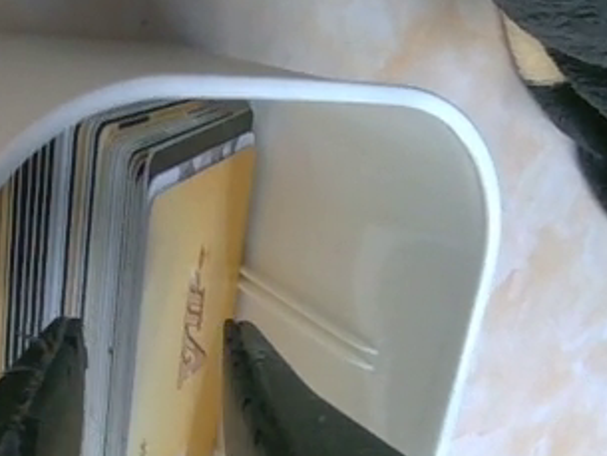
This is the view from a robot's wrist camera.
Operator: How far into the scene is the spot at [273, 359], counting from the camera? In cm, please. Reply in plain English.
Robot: The spot at [273, 359] sits about 12.4 cm away.
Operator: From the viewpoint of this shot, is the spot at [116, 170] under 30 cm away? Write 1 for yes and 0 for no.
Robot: 1
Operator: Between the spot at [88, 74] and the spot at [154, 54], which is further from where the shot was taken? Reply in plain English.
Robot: That would be the spot at [154, 54].
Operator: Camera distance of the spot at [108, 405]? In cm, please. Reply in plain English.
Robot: The depth is 17.2 cm.
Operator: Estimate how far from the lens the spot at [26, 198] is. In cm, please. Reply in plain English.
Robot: 14.8 cm or so.
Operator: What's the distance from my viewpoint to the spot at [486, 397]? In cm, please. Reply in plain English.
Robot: 32.2 cm.
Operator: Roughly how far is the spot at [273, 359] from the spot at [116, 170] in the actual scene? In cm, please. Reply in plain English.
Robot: ~5.3 cm
